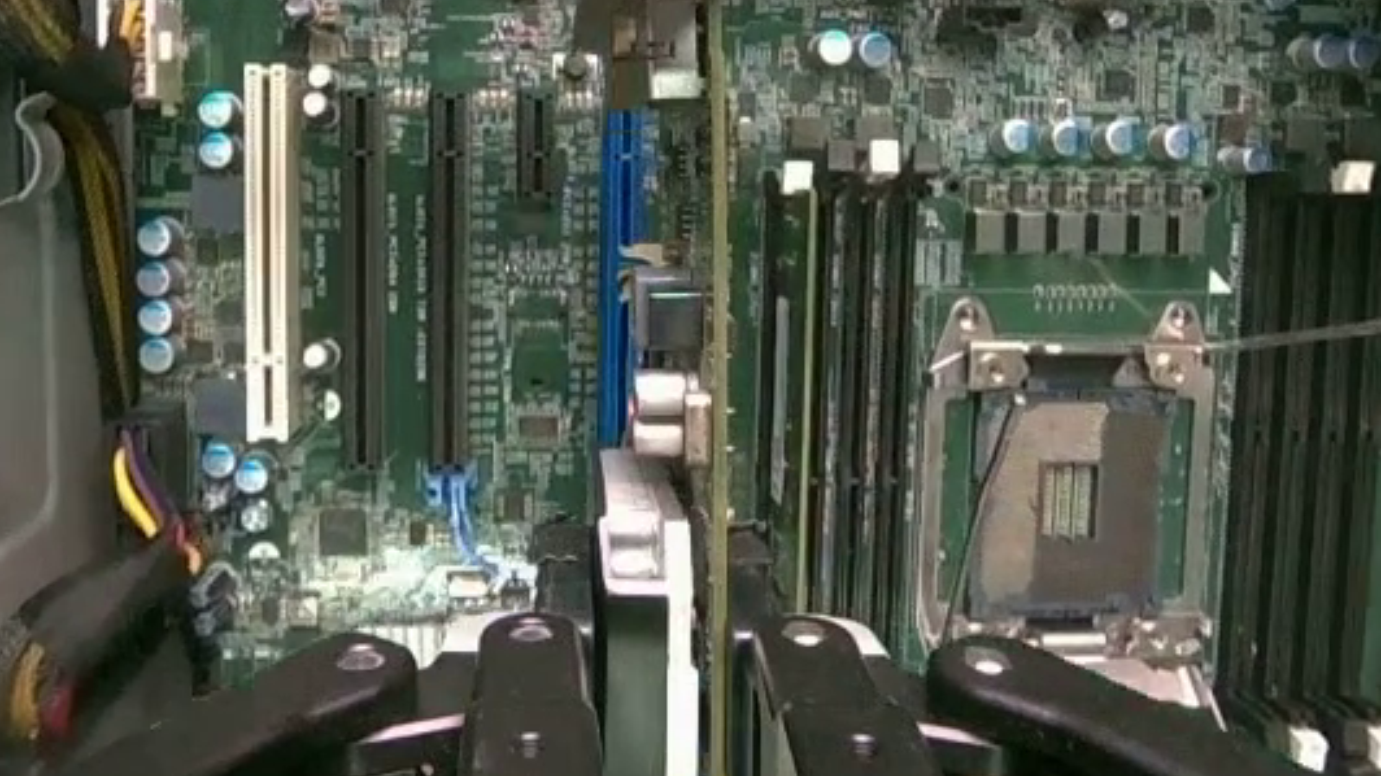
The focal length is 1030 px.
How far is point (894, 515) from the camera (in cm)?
25.4
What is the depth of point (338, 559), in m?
0.248
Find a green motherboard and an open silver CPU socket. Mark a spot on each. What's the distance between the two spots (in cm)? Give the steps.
Green motherboard: pixel (406, 3), depth ≈ 24.1 cm
Open silver CPU socket: pixel (1068, 494), depth ≈ 25.9 cm
Offset in the image plane ≈ 20.5 cm
Depth offset = 25.9 - 24.1 = 1.8 cm
Straight-line distance = sqrt(offset in the image plane^2 + depth offset^2) = sqrt(20.5^2 + 1.8^2) = 20.6 cm
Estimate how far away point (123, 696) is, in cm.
19.5
